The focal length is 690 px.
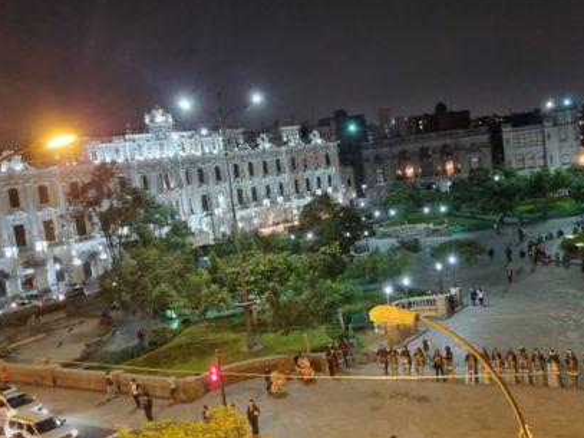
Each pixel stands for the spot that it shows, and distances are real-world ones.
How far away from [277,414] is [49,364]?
1321 cm

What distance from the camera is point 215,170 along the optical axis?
76607mm

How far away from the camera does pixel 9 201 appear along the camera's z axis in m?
56.3

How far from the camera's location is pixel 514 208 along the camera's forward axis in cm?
7479

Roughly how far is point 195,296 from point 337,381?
40.3ft

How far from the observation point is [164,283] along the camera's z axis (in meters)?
35.6

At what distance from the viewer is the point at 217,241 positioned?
54.9 meters

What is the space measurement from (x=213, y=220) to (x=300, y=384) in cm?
4620

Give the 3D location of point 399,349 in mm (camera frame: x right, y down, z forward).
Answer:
(4552, 5523, 29063)

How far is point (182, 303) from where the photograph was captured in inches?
1369

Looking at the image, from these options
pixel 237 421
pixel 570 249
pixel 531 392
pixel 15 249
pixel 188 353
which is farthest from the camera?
pixel 15 249

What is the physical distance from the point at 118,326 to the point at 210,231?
1253 inches

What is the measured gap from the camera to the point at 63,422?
22197 millimetres

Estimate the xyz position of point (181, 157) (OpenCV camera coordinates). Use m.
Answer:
(-11.25, -6.31, 71.66)

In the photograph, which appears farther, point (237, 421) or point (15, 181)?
point (15, 181)

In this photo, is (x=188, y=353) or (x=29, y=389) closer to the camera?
(x=29, y=389)

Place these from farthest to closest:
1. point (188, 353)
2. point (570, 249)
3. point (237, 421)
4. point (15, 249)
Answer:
point (15, 249), point (570, 249), point (188, 353), point (237, 421)

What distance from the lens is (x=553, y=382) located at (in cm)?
2203

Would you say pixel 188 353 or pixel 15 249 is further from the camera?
pixel 15 249

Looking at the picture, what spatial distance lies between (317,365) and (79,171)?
4060 cm

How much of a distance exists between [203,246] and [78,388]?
36.7 m

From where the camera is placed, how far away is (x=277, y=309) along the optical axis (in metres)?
33.9

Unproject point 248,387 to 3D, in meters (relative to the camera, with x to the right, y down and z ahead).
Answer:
(-1.59, 6.23, 25.87)
